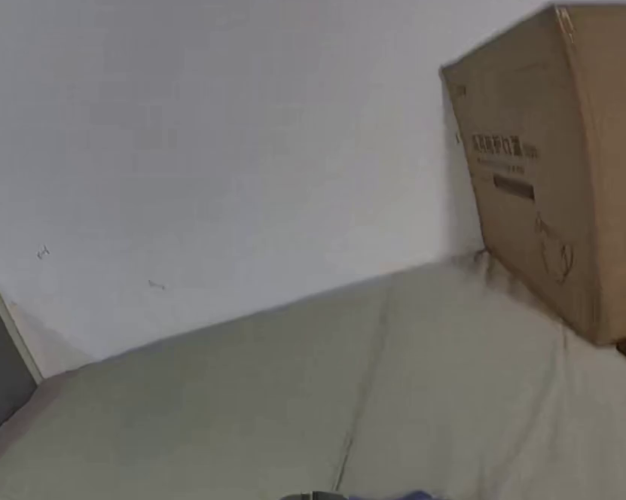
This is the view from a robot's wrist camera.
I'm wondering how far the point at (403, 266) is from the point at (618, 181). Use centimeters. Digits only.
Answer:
70.3
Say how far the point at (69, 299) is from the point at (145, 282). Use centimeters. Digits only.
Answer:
28.3
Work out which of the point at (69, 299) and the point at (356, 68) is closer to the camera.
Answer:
point at (356, 68)
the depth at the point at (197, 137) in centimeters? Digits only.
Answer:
109.1
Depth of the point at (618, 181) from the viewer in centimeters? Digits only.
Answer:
49.4
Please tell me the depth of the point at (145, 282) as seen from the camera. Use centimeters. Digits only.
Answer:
119.0
